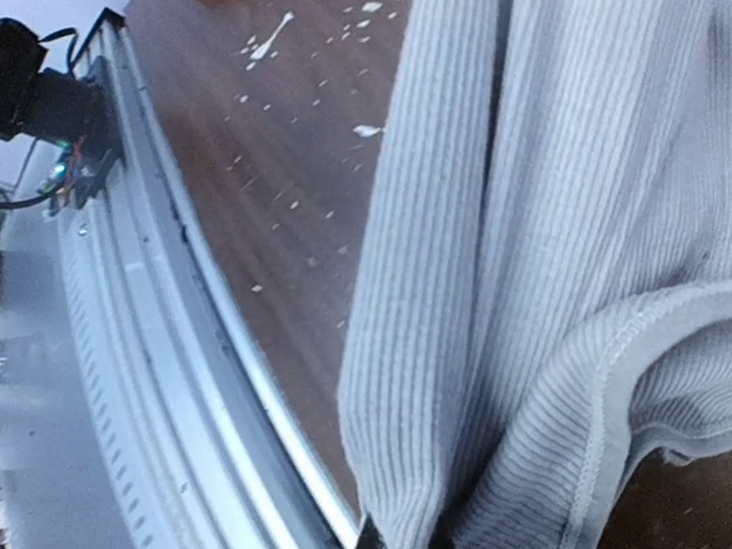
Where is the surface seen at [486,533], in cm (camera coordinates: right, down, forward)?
(2.5, 5.5, 8.6)

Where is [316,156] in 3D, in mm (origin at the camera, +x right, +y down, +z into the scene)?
(-21, -49, 187)

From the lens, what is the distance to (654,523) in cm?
9.4

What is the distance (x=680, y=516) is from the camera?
0.09 meters

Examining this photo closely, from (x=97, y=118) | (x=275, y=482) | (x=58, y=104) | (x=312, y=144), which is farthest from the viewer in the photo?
(x=97, y=118)

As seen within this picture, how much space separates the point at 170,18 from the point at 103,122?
10.3 centimetres

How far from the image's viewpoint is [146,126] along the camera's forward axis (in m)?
0.29

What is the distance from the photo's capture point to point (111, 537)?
238 millimetres

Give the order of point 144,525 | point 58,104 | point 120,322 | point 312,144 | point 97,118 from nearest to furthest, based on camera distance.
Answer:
point 312,144, point 144,525, point 120,322, point 58,104, point 97,118

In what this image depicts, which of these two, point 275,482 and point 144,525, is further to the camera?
point 144,525

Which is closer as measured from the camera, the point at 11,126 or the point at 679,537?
the point at 679,537

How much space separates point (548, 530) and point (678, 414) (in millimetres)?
42

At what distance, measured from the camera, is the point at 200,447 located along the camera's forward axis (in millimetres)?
198

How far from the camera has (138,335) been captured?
0.800 feet

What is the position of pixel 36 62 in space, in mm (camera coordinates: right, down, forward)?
(-272, -172, 287)

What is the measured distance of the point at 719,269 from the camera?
9.0 centimetres

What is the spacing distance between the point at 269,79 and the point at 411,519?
21.1 cm

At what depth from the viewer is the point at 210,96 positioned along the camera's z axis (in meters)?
0.25

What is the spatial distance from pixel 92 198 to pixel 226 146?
6.98 inches

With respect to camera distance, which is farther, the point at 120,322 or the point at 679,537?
the point at 120,322

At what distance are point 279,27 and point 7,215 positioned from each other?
1.988 ft

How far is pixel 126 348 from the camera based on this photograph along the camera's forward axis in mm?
249

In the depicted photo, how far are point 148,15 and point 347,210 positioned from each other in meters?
0.36
